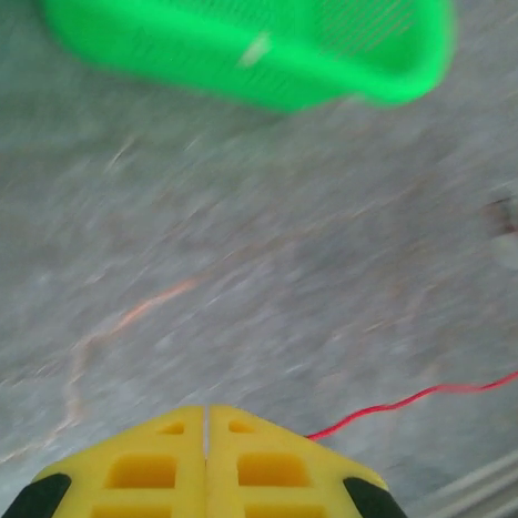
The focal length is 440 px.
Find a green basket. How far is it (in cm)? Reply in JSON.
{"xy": [280, 54], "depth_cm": 20.5}
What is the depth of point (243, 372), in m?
0.285
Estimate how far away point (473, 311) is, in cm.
40.6
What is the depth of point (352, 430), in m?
0.320
